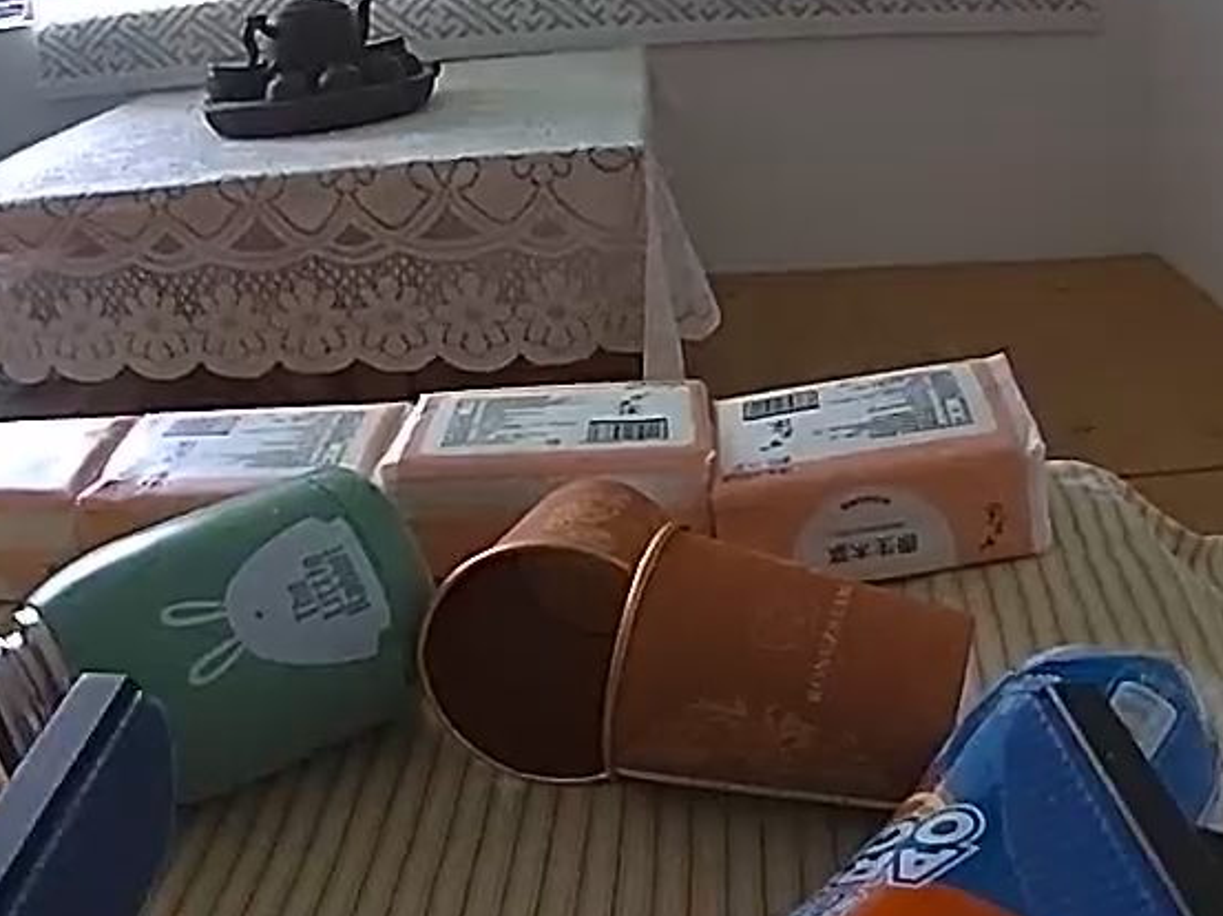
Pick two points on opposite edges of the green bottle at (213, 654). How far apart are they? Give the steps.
Real span ≈ 7.3 cm
Edge pixels: (159, 523), (263, 774)
Span in the image = √((263 - 159)² + (774 - 523)²) = 272 px
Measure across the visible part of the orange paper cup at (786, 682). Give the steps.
Real span ≈ 5.6 cm
Edge pixels: (763, 793), (810, 572)
Span in the image = √((810 - 763)² + (793 - 572)²) = 226 px
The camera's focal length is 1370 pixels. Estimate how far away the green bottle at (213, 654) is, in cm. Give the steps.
Depth = focal length · real span / span in the image = 1370 · 7.3 / 272 = 36.8 cm
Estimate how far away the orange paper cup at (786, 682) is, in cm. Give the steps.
Depth = focal length · real span / span in the image = 1370 · 5.6 / 226 = 33.9 cm
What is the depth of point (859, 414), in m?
0.465
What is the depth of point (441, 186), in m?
1.115
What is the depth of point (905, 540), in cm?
43.6
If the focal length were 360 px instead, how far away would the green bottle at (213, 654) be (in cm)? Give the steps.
Depth = focal length · real span / span in the image = 360 · 7.3 / 272 = 9.7 cm
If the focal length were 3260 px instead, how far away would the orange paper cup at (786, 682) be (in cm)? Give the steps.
Depth = focal length · real span / span in the image = 3260 · 5.6 / 226 = 80.8 cm
